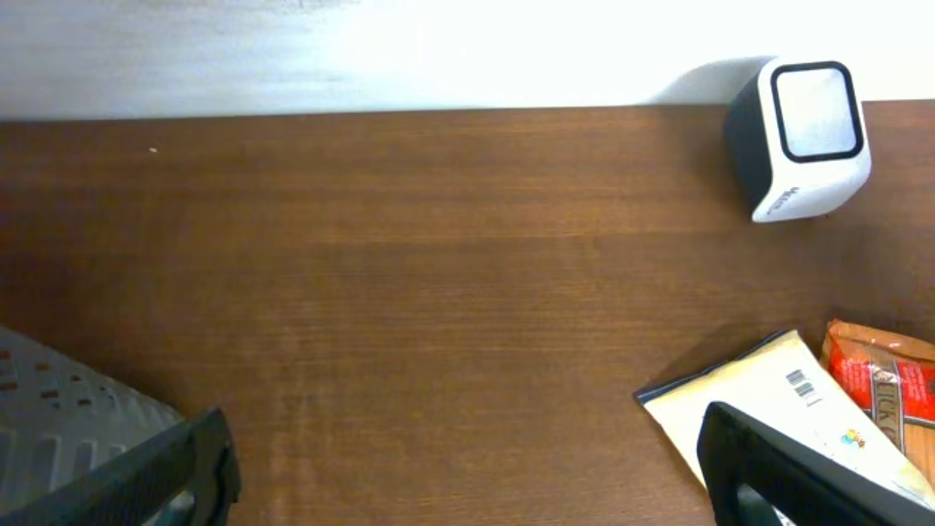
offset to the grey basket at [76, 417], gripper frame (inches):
7.2 left, then 3.4 down, then 3.7 forward
